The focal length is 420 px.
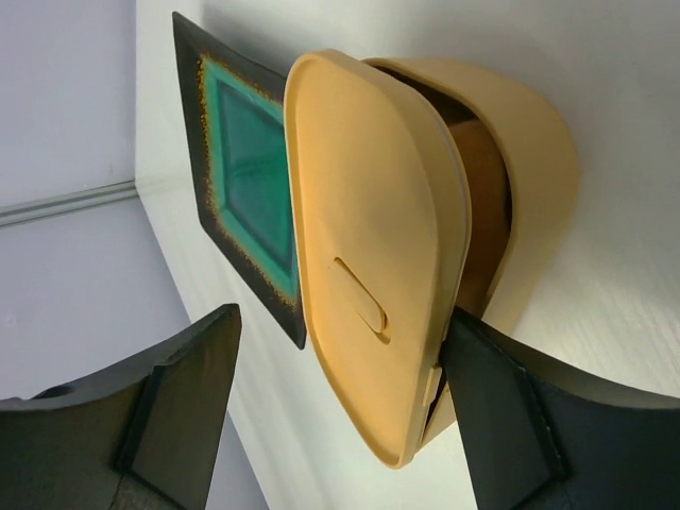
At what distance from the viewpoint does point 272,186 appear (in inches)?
12.34

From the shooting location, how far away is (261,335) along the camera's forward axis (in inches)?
18.65

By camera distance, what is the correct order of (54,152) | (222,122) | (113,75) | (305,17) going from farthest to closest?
(54,152), (113,75), (222,122), (305,17)

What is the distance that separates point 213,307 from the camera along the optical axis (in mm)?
629

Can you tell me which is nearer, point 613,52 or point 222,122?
point 613,52

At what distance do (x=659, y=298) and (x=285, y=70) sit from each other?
0.237 metres

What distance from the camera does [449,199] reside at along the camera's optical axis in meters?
0.107

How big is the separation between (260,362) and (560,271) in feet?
1.379

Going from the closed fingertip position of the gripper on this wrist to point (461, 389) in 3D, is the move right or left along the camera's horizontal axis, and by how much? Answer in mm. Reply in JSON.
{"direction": "right", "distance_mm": 37}

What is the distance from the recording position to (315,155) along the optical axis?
0.165 metres

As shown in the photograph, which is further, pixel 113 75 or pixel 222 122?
pixel 113 75

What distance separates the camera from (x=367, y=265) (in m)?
0.155

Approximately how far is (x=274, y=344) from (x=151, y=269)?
1.784 feet

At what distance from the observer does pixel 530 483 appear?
3.14 inches

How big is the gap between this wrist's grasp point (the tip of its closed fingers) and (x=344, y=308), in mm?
42

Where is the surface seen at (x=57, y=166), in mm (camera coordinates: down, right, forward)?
(-165, -507, 728)

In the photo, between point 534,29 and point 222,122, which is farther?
point 222,122

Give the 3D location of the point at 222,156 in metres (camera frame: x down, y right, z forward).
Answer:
(-0.093, -0.111, 0.377)

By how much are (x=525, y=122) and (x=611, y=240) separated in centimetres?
5.1

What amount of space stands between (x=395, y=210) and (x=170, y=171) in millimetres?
545

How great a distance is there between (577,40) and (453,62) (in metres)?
0.043

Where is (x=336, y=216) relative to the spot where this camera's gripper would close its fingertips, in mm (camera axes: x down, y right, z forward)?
(-37, -1, 18)

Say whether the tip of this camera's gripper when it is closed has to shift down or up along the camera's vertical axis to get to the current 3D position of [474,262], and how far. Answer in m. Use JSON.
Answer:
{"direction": "up", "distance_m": 0.018}

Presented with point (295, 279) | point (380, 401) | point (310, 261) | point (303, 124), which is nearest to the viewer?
point (303, 124)

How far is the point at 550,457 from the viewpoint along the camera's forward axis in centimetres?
7.2

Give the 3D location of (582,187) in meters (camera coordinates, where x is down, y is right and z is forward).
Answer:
(-0.024, 0.081, 0.140)

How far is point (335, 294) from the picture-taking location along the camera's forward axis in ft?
0.646
